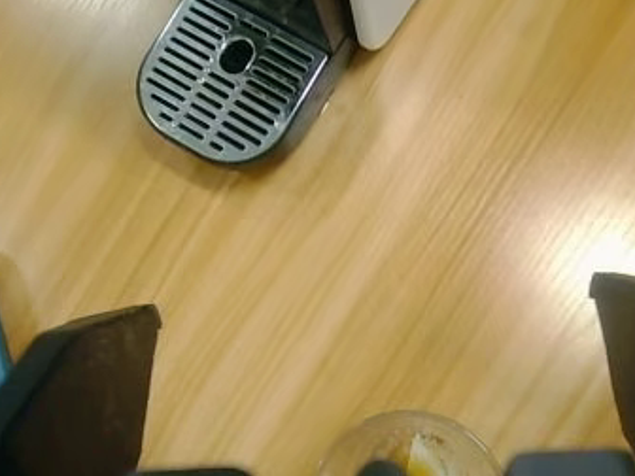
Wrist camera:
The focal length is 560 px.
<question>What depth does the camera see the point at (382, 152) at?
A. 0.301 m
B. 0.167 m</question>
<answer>A</answer>
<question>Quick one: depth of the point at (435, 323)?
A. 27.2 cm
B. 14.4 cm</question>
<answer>A</answer>
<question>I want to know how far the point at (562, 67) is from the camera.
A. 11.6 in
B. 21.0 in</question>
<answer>A</answer>
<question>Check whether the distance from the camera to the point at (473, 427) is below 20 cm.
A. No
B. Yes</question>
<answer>A</answer>
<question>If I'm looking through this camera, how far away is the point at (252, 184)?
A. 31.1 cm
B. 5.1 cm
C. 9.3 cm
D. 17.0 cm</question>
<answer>A</answer>
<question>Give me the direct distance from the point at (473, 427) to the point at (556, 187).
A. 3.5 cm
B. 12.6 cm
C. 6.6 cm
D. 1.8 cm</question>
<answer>B</answer>
